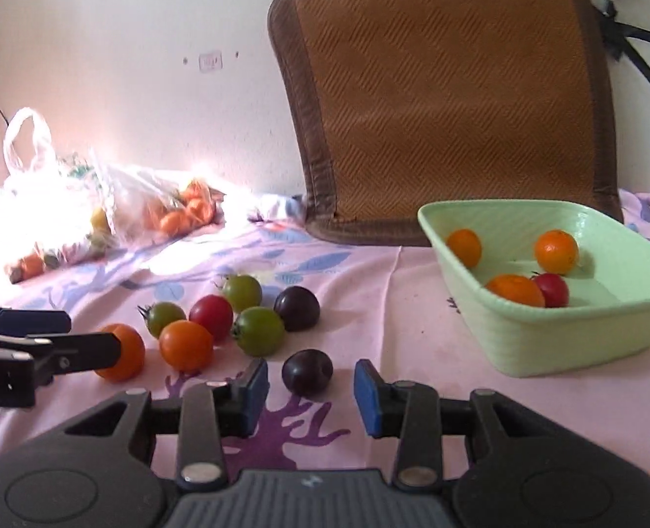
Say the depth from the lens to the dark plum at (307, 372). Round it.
approximately 6 in
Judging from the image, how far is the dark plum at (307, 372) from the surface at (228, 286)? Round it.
approximately 4 in
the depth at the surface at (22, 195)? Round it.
approximately 14 in
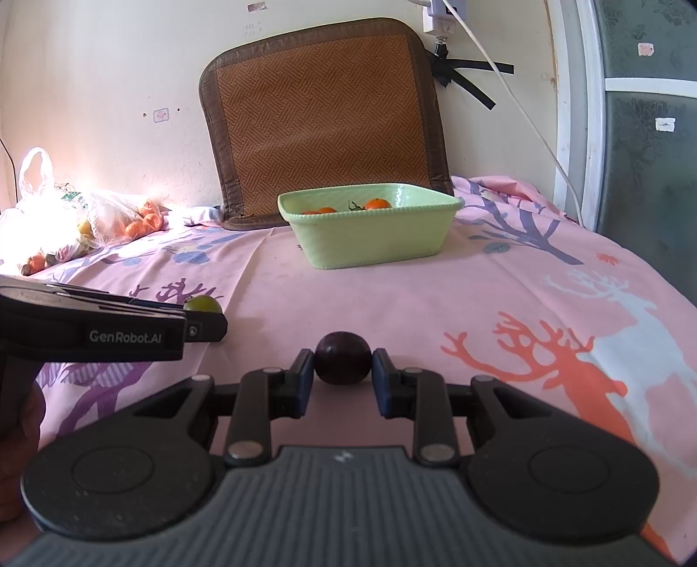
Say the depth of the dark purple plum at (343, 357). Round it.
approximately 5 in
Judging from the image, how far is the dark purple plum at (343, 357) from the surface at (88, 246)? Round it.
approximately 19 in
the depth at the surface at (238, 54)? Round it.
approximately 15 in
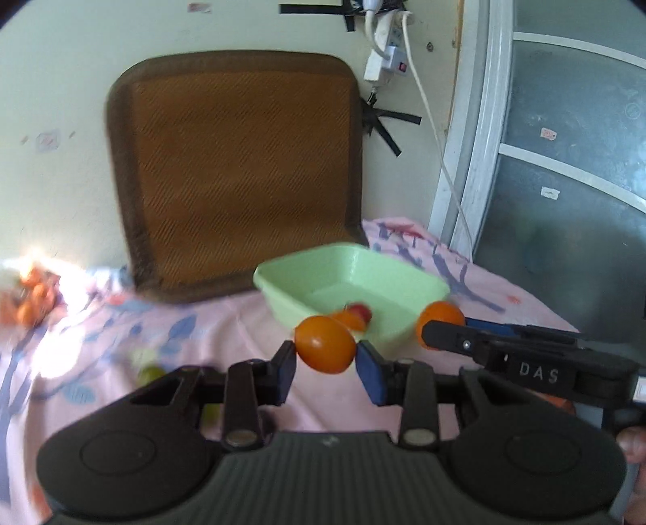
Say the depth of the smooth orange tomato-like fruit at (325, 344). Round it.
approximately 5 in
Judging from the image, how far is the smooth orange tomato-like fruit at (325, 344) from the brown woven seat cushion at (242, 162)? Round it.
approximately 12 in
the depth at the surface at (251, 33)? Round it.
approximately 12 in
